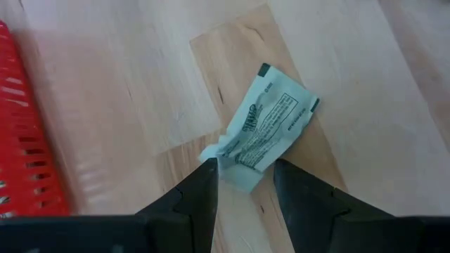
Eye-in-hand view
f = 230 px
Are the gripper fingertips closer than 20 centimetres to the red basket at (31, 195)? Yes
